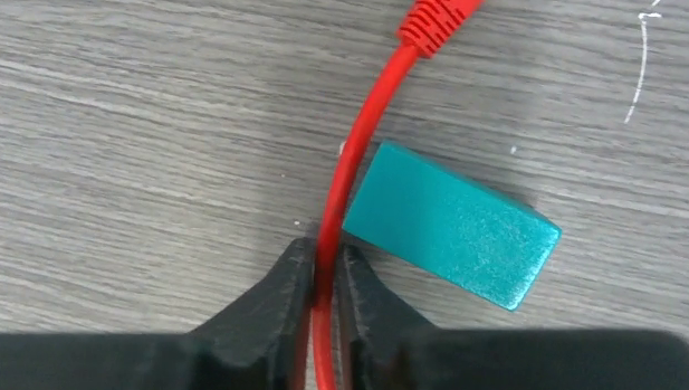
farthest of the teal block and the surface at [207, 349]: The teal block
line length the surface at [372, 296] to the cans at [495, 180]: Not in frame
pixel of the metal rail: No metal rail in view
